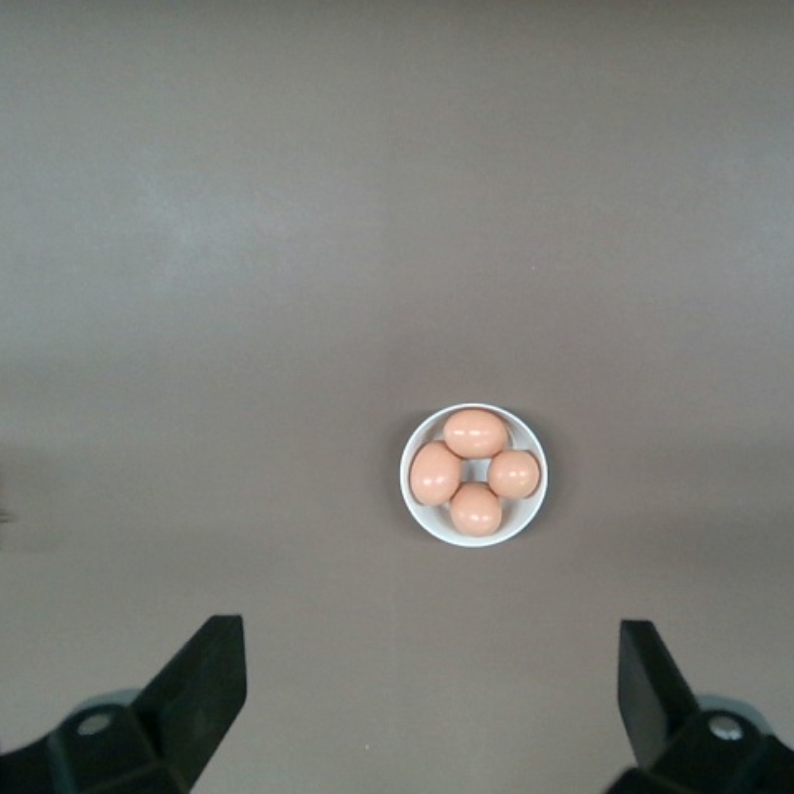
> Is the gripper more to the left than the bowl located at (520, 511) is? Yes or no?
yes
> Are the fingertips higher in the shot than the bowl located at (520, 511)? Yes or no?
No.
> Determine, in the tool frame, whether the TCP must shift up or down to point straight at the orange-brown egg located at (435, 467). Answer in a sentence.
For pointing at the orange-brown egg located at (435, 467), the required vertical shift in the gripper frame is down.
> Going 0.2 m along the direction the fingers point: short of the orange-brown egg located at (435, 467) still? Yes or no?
yes
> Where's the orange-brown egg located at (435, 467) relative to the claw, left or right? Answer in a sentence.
The orange-brown egg located at (435, 467) lies to the gripper's left.
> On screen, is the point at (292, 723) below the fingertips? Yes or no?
Yes.
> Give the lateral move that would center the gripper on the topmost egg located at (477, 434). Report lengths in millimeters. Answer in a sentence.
The TCP must translate sideways to align with the topmost egg located at (477, 434), by 13 mm right.
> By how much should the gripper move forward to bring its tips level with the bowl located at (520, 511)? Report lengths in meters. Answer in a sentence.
Along the tool axis, the bowl located at (520, 511) sits beyond the tool tip by 0.364 m.
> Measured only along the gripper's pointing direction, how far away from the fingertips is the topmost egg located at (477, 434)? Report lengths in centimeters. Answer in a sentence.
Along where the gripper points, the separation between its tips and the topmost egg located at (477, 434) is 34.9 cm.
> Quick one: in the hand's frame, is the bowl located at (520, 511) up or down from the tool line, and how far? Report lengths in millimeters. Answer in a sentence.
For the arm to point straight at the bowl located at (520, 511), its up/down shift in the gripper's own frame is 77 mm down.
